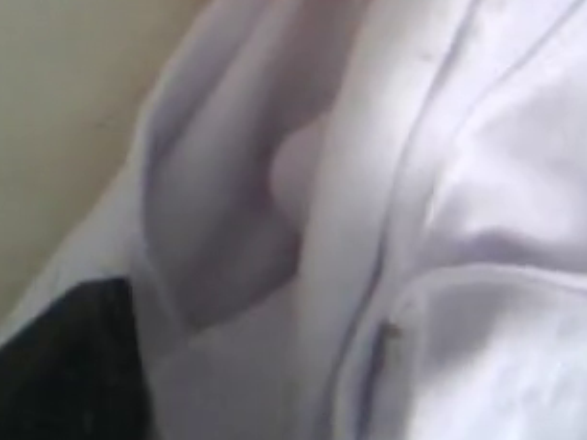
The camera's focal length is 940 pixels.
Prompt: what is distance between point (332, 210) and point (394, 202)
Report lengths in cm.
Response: 0.8 cm

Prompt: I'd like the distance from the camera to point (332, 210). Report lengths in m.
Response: 0.119 m

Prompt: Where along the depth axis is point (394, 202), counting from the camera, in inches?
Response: 4.7 in

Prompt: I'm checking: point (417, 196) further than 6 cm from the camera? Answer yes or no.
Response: yes

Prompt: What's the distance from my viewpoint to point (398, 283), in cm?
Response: 12.4 cm

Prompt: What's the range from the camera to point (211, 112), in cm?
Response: 13.5 cm

